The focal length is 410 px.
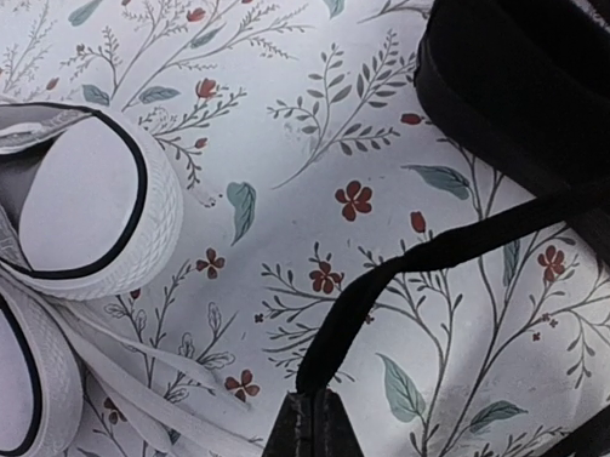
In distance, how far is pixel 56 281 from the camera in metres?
0.144

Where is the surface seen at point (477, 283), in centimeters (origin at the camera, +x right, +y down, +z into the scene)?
(7.3, 2.4, 16.6)

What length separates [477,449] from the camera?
0.151 meters

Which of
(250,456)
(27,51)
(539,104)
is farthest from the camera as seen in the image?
(27,51)

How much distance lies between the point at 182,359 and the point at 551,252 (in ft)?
0.554

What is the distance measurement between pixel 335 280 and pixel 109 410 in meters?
0.121

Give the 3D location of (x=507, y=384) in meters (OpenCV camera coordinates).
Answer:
(0.086, 0.069, 0.155)

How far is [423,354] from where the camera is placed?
16.2 cm

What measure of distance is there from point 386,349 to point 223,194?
0.097m

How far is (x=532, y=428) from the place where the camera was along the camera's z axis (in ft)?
0.491

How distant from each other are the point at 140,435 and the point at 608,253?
0.228 m

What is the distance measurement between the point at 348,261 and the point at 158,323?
8.8 cm

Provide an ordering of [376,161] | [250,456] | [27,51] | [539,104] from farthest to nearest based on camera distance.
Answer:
[27,51], [376,161], [250,456], [539,104]

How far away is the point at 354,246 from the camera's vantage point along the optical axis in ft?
0.569

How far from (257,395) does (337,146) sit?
115 millimetres

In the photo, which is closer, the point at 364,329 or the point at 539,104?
the point at 539,104

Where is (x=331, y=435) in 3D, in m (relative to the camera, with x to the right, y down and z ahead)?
(0.005, 0.041, 0.075)

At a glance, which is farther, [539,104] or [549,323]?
[549,323]

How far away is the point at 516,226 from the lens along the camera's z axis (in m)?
0.162

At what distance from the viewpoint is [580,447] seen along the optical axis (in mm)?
141

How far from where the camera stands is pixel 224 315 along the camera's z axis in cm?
17.1

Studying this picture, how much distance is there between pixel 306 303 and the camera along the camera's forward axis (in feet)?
0.558

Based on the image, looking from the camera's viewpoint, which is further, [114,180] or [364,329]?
[364,329]
